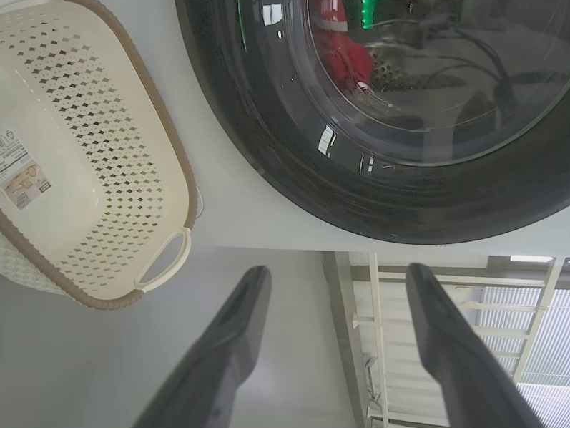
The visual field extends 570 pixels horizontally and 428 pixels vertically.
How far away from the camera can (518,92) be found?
0.345 meters

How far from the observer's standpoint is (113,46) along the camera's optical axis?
0.398m

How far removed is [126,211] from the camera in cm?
52.7

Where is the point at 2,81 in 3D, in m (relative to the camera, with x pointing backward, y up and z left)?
(-0.425, 0.149, 0.315)

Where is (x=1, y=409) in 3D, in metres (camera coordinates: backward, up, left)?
(-0.434, -0.228, 0.330)

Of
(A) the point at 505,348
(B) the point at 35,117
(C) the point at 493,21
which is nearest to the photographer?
(C) the point at 493,21

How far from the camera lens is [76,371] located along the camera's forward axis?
1.740ft

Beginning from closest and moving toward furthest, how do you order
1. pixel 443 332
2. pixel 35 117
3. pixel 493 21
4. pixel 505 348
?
1. pixel 443 332
2. pixel 493 21
3. pixel 35 117
4. pixel 505 348

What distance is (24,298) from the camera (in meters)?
0.465

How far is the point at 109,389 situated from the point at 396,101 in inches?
24.16

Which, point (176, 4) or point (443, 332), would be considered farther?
point (176, 4)

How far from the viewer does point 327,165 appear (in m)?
0.435

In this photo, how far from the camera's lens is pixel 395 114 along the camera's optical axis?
1.439ft

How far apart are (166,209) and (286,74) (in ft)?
0.819

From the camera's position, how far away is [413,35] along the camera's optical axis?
0.394 metres

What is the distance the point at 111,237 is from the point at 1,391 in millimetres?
213

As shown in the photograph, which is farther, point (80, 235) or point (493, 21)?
point (80, 235)

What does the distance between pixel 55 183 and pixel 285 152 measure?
311 millimetres

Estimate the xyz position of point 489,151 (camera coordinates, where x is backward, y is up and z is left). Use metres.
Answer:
(-0.371, 0.072, -0.234)

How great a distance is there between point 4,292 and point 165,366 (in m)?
0.351

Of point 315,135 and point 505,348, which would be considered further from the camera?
point 505,348

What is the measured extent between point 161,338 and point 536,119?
70.8 centimetres

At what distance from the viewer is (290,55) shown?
408 millimetres
